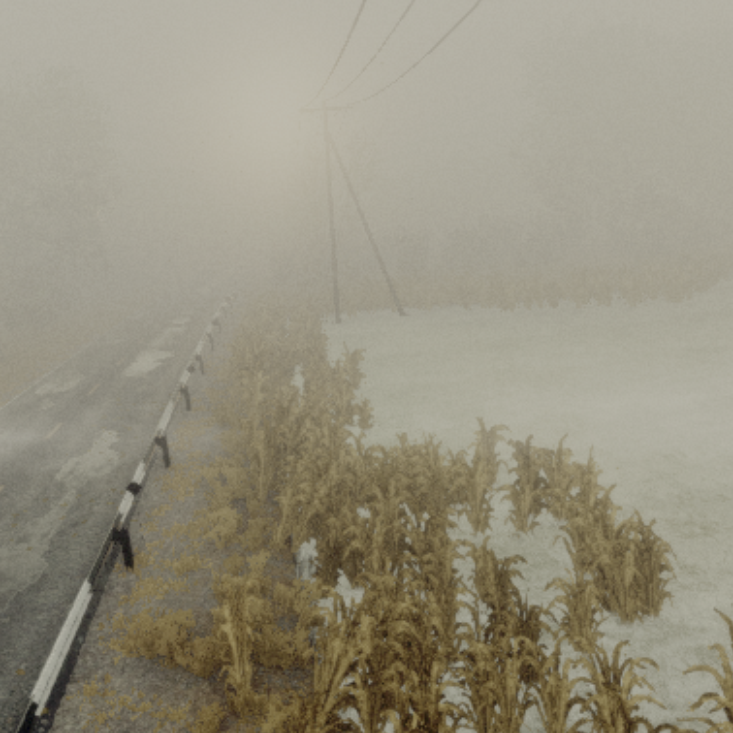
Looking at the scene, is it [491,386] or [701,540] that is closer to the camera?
[701,540]

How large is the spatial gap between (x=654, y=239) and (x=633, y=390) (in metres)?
27.8

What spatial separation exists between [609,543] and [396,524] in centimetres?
351

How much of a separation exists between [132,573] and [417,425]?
10.3 metres

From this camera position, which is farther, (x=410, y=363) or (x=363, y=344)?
(x=363, y=344)

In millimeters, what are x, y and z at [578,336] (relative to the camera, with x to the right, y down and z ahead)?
(9010, -1493, 28272)

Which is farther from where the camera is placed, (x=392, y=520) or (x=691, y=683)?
(x=392, y=520)

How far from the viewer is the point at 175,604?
1101 cm

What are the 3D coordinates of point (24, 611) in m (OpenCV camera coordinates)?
(-5.96, 4.20, 10.68)

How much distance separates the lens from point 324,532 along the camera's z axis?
12173 mm

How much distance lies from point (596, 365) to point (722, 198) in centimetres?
3134

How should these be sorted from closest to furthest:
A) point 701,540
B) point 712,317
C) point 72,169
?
point 701,540, point 712,317, point 72,169

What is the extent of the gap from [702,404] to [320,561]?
1296 cm

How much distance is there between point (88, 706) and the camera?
8.87 meters

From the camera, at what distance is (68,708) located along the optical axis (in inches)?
347

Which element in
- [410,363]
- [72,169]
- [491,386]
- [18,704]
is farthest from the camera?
[72,169]

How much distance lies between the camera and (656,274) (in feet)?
106

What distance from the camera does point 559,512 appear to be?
43.5 feet

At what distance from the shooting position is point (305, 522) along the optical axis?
41.4ft

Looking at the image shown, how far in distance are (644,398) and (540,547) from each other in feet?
31.0

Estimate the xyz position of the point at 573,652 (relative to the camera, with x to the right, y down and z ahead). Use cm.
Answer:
(293, 410, 1013)
